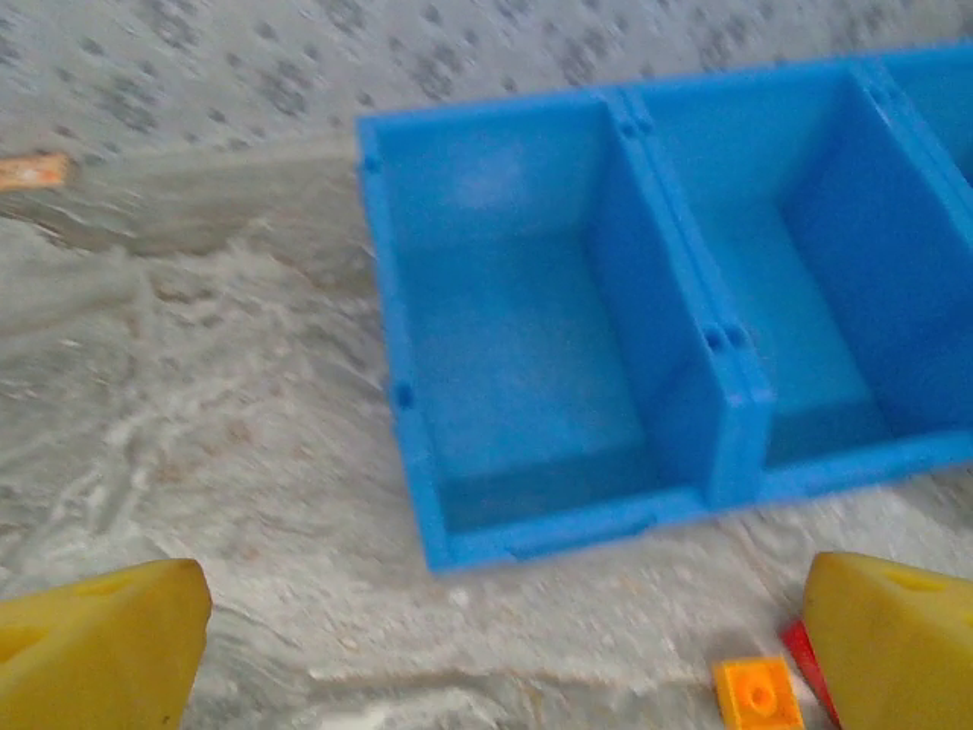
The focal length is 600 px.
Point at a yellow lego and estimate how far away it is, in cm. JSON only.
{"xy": [754, 691], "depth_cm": 29.1}
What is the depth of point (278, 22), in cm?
40.6
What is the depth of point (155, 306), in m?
0.405
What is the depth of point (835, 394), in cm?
38.0
